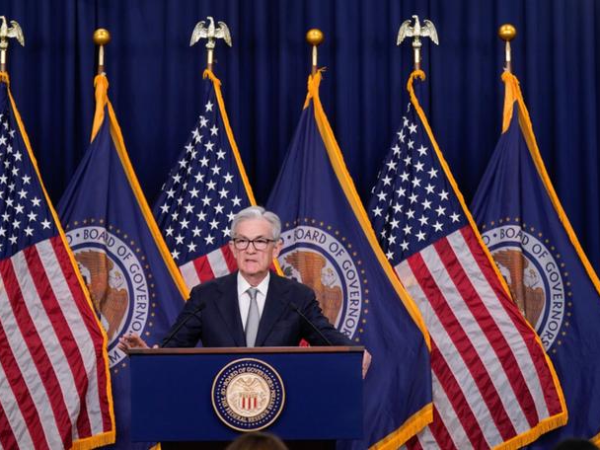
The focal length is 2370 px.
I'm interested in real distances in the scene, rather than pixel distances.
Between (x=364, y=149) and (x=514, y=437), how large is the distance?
2565 millimetres

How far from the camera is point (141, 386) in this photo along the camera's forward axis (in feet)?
28.8

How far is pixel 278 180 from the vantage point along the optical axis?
1454cm

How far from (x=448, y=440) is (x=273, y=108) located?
112 inches

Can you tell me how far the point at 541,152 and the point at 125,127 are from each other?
2.77m

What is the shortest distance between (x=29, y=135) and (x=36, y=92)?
309 mm

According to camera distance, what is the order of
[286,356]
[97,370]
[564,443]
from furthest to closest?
[97,370]
[286,356]
[564,443]

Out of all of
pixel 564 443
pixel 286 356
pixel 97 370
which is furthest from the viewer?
pixel 97 370

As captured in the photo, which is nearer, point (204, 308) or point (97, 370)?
point (204, 308)

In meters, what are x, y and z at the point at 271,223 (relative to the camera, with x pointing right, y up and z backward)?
(-0.12, 0.01, -10.26)

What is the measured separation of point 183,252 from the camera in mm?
14291

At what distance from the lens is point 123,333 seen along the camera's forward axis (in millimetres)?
14186

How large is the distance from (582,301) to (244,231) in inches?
193

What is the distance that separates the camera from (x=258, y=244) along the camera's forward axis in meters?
10.1

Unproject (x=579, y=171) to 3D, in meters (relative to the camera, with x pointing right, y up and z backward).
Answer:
(1.86, 0.36, -15.75)

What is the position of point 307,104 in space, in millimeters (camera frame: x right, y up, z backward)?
(46, 749, -14689)

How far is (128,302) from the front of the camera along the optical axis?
14194 millimetres

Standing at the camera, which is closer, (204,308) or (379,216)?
(204,308)

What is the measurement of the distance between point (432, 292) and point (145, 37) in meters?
2.87

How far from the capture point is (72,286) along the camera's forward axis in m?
13.9

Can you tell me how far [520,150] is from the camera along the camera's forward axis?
48.4ft

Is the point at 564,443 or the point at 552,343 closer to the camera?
the point at 564,443

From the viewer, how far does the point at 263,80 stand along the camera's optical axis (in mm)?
15702
